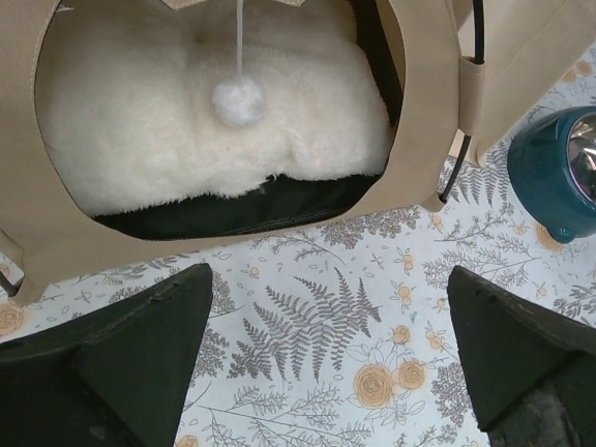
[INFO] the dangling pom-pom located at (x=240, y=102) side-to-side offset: 67 mm to the left
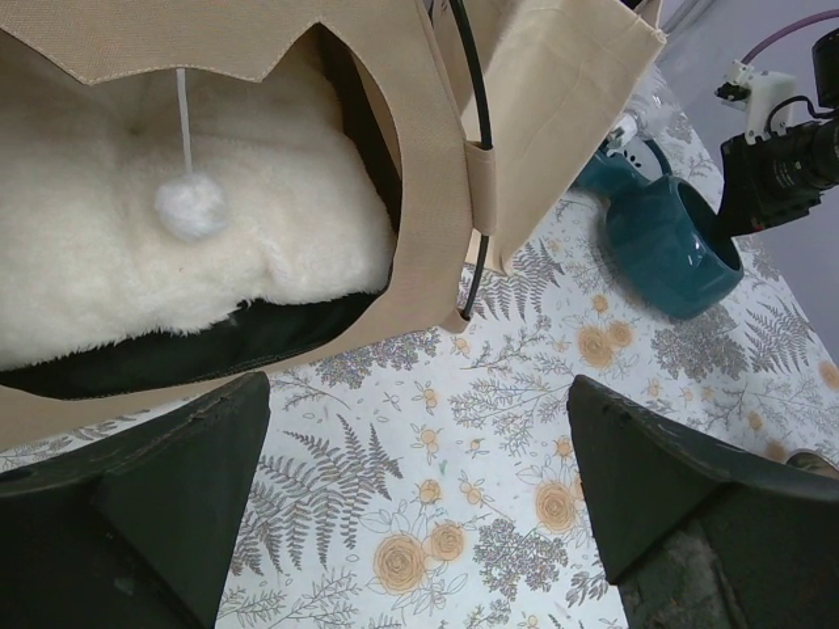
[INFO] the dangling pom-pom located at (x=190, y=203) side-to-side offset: 129 mm to the left
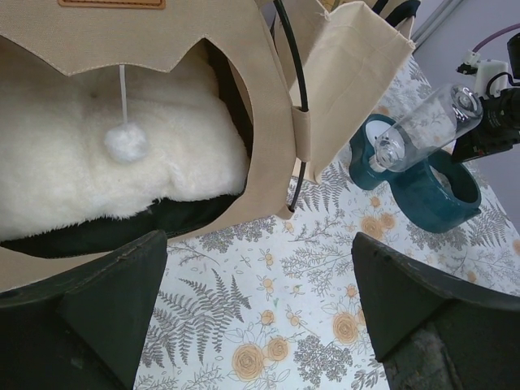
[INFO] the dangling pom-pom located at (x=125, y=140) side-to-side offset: 126 mm to the left
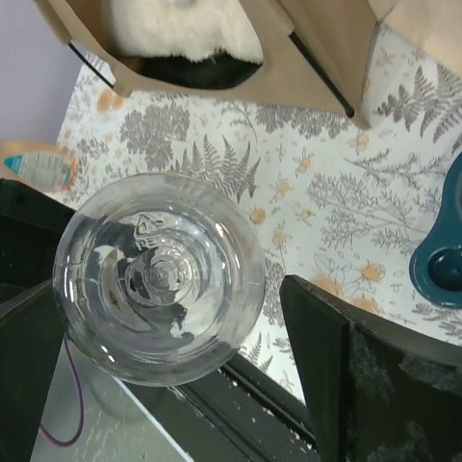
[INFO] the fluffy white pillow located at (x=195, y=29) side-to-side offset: 25 mm to the right
